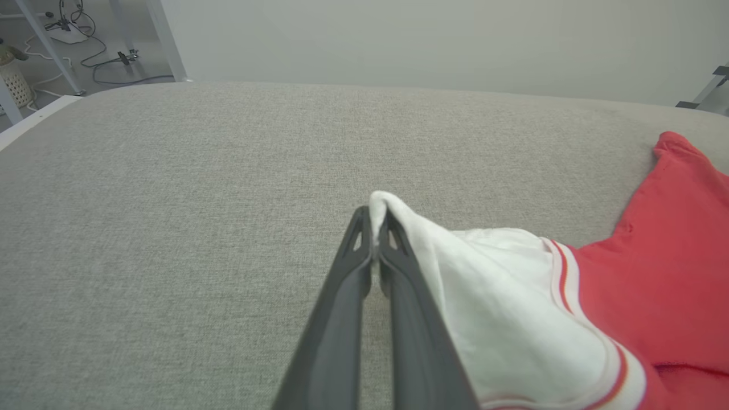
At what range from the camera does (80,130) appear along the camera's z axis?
0.870ft

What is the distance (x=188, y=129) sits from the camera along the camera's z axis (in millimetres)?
263

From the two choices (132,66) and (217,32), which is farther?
(132,66)

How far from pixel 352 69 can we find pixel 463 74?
9.14 inches

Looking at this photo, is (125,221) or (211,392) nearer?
(211,392)

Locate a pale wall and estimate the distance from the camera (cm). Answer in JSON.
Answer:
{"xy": [398, 40], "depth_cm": 53.3}

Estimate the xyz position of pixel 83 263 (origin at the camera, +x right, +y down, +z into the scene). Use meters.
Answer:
(-0.175, 0.043, 0.165)

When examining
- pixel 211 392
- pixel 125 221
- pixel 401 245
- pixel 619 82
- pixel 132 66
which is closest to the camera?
pixel 401 245

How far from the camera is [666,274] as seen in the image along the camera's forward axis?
0.18 meters

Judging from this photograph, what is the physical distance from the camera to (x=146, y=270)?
16.5 cm

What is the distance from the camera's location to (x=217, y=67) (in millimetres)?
574

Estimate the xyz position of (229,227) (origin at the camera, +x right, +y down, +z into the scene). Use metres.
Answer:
(-0.092, 0.022, 0.188)

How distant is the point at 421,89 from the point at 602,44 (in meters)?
0.46

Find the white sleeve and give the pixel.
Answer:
(490, 296)

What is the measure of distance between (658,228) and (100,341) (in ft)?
1.25

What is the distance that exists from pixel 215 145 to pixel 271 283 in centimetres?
15.0

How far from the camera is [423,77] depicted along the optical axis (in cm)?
58.6

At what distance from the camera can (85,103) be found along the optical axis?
313 millimetres

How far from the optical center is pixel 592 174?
25.3 centimetres
